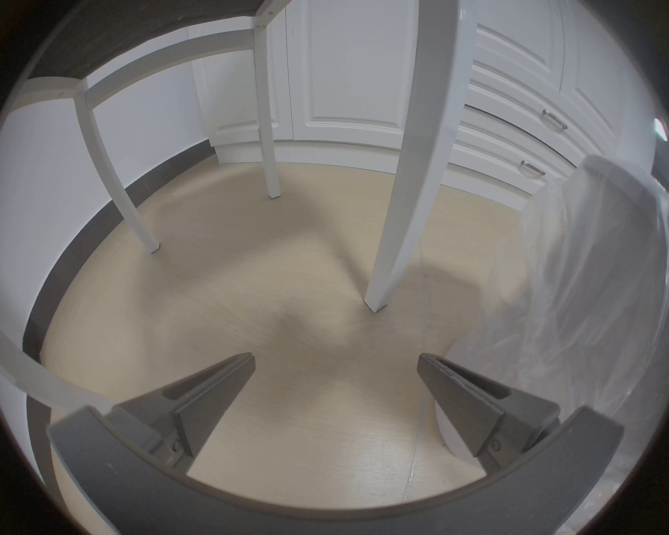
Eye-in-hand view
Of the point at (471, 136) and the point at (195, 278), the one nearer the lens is the point at (195, 278).
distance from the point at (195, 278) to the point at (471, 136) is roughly 30.1 in
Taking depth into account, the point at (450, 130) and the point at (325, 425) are 10.6 in apart.
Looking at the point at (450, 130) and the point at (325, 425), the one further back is the point at (325, 425).
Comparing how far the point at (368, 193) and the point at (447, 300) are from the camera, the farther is the point at (368, 193).
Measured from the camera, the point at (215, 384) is 2.3 in away.
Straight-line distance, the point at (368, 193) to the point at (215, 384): 19.2 in.
